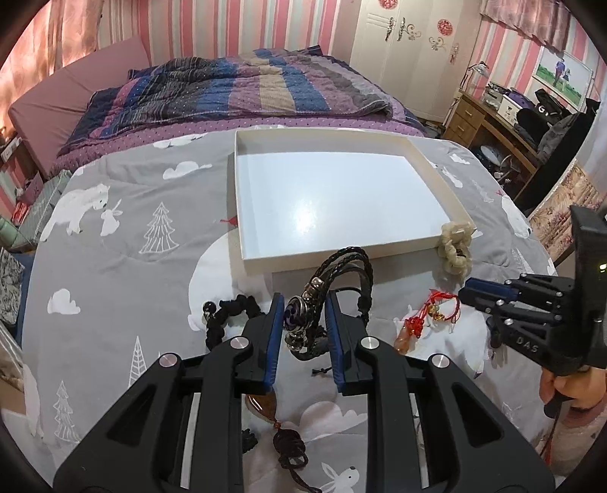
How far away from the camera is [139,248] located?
23.0 centimetres

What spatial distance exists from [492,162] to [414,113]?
1.22 meters

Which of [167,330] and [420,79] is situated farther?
[420,79]

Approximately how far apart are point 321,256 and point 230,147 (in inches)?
9.95

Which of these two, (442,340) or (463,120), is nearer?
(442,340)

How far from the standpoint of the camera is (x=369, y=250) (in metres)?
0.24

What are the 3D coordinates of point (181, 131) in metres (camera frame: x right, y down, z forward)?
(-0.547, -0.498, 0.871)

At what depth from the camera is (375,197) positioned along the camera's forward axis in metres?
0.33

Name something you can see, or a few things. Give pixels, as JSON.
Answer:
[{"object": "white tray", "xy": [243, 212]}]

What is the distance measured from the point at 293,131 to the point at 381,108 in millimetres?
952

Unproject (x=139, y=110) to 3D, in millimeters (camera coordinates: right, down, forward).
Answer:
(-892, -720, 898)

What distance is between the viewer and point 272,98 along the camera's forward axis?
0.99 m

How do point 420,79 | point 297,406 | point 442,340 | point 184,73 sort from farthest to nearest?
point 420,79 > point 184,73 > point 442,340 > point 297,406

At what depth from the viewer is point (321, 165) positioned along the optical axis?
13.91 inches

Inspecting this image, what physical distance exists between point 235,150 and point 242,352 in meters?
0.29

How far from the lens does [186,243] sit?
0.24m

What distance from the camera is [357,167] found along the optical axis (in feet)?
1.20

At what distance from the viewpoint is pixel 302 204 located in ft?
0.98
